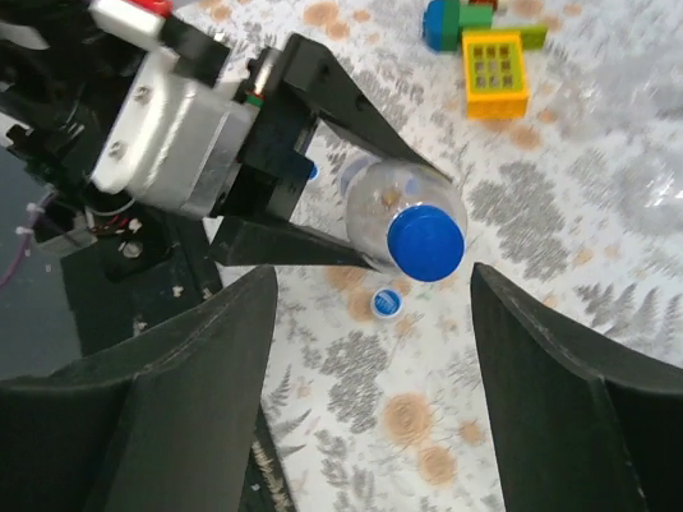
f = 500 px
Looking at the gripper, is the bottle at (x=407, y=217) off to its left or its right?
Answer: Right
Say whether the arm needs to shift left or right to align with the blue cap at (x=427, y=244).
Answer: Right
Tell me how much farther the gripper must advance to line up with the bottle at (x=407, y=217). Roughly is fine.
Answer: 5 centimetres
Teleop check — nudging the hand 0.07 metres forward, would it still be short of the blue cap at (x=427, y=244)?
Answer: Nope
